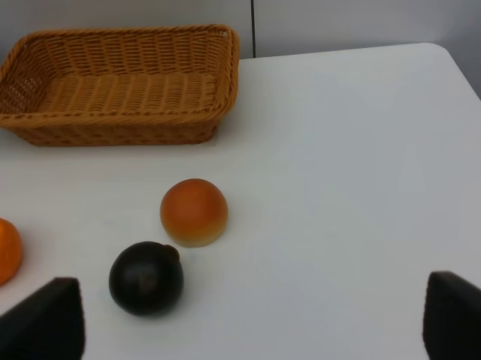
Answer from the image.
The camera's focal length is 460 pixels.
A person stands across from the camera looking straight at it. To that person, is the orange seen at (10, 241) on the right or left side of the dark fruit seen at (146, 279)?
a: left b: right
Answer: b: right
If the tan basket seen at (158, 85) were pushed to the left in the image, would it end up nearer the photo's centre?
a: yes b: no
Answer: b: no
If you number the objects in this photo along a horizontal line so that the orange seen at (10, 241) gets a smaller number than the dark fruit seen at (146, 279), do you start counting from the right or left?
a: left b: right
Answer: a: left
